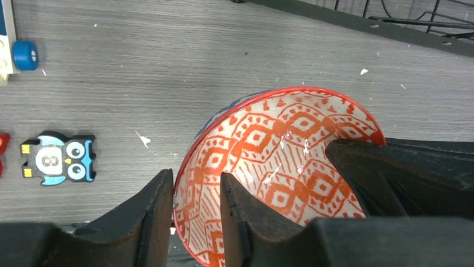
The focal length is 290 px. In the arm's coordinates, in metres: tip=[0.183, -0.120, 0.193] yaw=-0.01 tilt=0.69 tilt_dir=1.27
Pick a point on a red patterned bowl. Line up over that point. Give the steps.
Red patterned bowl: pixel (262, 141)
Where the gripper would land: (190, 168)
Gap right in the picture ≈ 0.051 m
Gap up in the picture ≈ 0.009 m
Picture right, in the arm's axes = (cos(yaw), sin(yaw)) = (cos(-0.01), sin(-0.01)) = (1.000, -0.010)
Picture up, in the arm's axes = (-sin(yaw), cos(yaw)) = (0.010, 1.000)
Move = gap right × picture right + gap up × picture up = 0.051 × (1.000, -0.010) + 0.009 × (0.010, 1.000) = (0.051, 0.008) m
Target = tip + move = (0.183, -0.120) + (0.051, 0.008) = (0.234, -0.112) m
Distance to move = √(0.051² + 0.008²) = 0.052 m
Lined up to begin with (within 0.02 m)? 0.052 ≥ 0.02, so no
